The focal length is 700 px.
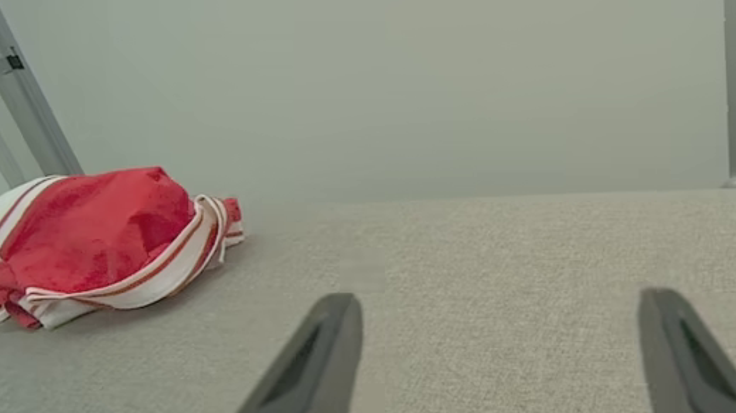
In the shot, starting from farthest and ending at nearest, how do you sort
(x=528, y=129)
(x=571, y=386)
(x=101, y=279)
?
(x=528, y=129)
(x=101, y=279)
(x=571, y=386)

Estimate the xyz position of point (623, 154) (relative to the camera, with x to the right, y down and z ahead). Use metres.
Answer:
(0.290, -0.059, 0.766)

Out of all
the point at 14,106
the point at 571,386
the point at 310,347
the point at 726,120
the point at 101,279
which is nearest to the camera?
the point at 310,347

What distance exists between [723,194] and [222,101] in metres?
0.706

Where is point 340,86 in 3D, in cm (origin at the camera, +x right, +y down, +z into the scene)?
(-3.2, -14.7, 89.3)

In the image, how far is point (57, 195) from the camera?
0.527 meters

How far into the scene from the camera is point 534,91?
78.1 cm

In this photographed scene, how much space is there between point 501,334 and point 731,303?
0.116m

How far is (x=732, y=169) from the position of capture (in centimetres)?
71.7

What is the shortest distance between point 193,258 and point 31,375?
12.3 centimetres

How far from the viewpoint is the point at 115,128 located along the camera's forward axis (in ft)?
3.615

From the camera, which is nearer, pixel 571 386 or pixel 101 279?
pixel 571 386

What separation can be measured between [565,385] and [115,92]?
91.5cm

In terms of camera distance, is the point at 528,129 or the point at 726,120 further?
the point at 528,129

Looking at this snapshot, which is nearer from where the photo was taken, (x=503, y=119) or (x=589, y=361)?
(x=589, y=361)

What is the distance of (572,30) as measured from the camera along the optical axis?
73.1cm

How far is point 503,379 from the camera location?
1.054ft

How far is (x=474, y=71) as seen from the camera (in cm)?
80.3

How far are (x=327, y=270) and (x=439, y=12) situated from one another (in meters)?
0.421

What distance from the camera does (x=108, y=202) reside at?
1.666 feet

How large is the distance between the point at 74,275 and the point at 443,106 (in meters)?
0.475

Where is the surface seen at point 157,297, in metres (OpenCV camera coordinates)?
(-0.137, 0.061, 0.482)

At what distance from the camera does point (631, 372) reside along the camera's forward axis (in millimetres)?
299
